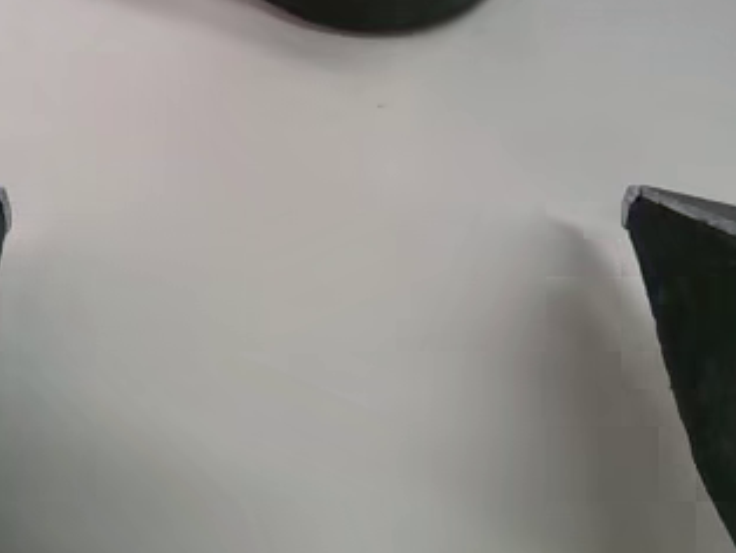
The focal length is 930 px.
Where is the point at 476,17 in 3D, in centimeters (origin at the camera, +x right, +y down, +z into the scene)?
(1.6, -3.8, 13.6)

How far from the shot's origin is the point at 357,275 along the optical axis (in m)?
0.109

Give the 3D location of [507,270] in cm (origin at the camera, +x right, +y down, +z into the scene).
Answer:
(1.6, -0.1, 11.2)

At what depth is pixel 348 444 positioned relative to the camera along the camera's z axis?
98mm

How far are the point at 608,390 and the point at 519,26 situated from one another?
2.29 inches

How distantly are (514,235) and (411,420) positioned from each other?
0.028 metres

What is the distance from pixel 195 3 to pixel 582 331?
71 millimetres

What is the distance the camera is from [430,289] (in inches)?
4.31

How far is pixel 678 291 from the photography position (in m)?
0.093

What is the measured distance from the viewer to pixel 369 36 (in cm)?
13.2

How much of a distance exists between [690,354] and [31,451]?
0.064m

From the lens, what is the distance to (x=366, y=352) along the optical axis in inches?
4.10

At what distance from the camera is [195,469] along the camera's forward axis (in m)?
0.094

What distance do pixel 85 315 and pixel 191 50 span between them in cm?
4.5

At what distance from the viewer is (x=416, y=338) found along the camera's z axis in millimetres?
106

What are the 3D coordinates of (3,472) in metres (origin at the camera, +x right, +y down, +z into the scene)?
(-0.036, 0.020, 0.090)

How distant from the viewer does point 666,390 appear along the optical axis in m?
0.105
